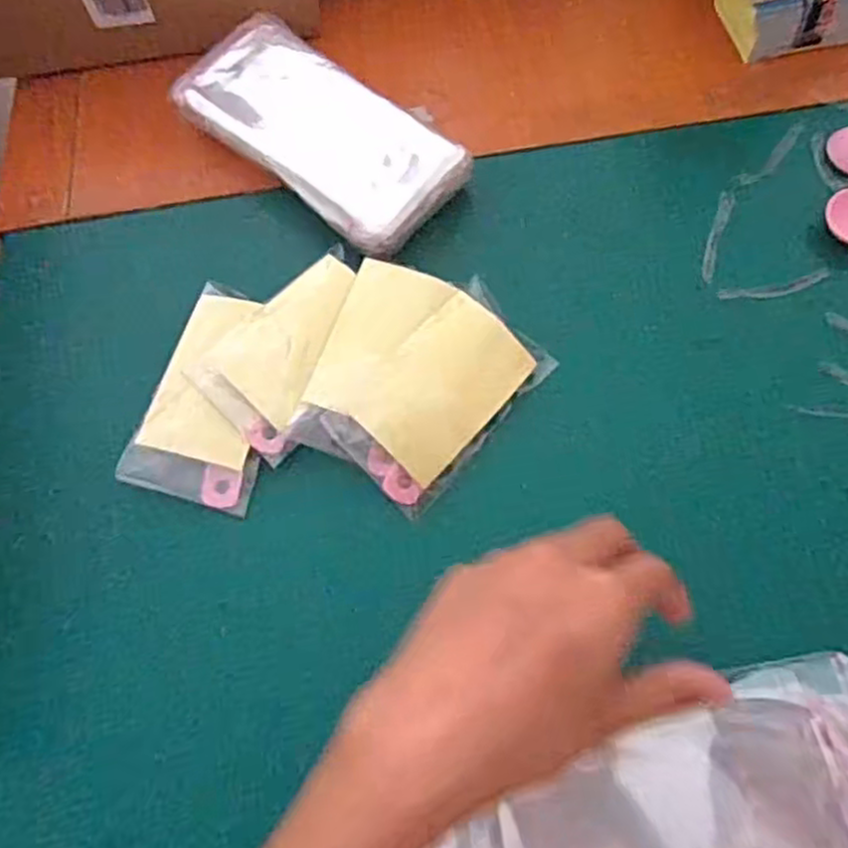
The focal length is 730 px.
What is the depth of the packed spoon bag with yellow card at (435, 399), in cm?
39.3
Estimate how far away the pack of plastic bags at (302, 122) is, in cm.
46.6
